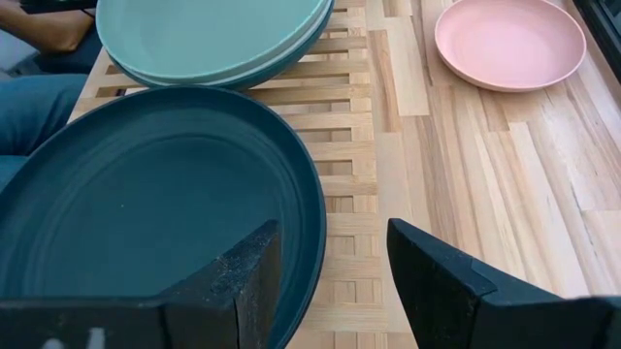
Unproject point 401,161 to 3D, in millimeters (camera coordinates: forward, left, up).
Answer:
(402, -118, 18)

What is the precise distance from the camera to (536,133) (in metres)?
0.402

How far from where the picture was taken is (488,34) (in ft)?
1.602

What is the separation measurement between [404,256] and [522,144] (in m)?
0.395

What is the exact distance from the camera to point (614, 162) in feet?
1.227

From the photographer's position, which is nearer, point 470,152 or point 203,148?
point 203,148

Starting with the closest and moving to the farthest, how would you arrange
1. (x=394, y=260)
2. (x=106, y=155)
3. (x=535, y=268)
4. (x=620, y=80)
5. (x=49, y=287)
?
(x=394, y=260) < (x=49, y=287) < (x=106, y=155) < (x=535, y=268) < (x=620, y=80)

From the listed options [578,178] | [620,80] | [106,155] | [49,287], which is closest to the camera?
[49,287]

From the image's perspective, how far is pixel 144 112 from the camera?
21.2 centimetres

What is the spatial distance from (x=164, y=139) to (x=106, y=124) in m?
0.038

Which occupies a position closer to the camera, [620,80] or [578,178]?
[578,178]

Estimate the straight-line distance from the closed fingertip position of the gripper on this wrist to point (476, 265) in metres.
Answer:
0.047

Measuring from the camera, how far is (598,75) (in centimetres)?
43.4

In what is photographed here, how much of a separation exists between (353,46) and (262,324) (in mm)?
244

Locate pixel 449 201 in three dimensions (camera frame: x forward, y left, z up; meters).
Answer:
(0.372, -0.167, -0.030)

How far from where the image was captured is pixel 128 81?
0.908ft

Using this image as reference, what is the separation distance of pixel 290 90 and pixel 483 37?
39.9 cm

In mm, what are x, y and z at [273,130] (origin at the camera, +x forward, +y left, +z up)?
(197, 22, 28)

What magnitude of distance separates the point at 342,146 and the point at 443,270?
158mm

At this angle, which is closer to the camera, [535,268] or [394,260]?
[394,260]

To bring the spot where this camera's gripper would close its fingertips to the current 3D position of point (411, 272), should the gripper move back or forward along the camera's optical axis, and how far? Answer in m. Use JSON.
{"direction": "back", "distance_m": 0.023}

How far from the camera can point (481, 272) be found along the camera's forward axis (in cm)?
6.8

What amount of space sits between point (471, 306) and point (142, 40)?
0.894 ft

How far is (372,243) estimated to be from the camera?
19.0 cm

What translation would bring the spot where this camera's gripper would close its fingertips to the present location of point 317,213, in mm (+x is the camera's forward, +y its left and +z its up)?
(60, 6, -2)

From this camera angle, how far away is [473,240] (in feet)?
1.143

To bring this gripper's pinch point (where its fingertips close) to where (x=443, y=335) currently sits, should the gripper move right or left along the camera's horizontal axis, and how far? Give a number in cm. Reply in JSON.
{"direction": "right", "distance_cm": 2.0}
